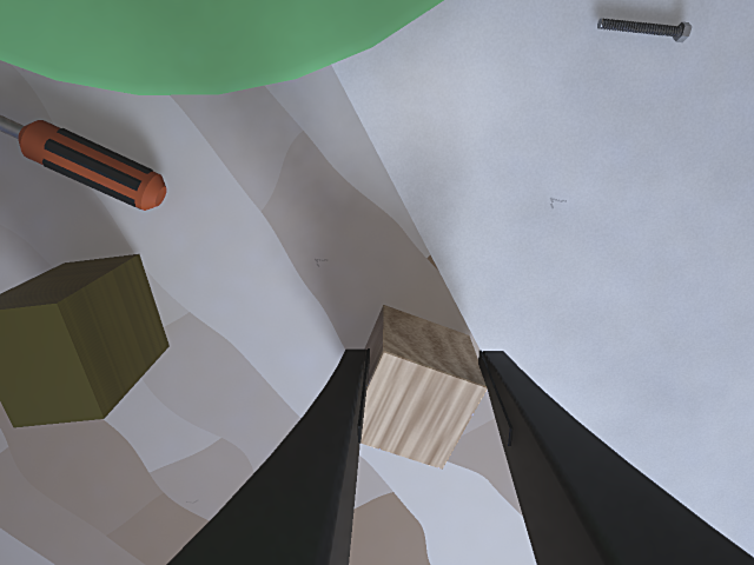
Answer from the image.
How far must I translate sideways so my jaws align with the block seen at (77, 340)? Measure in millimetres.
Close to 100 millimetres left.
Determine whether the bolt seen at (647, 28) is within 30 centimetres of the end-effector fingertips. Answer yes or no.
yes
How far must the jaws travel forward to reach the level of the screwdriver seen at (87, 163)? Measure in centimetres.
1.0 centimetres or so.
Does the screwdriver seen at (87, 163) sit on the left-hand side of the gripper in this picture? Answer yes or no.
yes
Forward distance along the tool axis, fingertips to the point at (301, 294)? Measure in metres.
It's 0.028 metres.
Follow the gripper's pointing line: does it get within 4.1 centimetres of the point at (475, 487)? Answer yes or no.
no
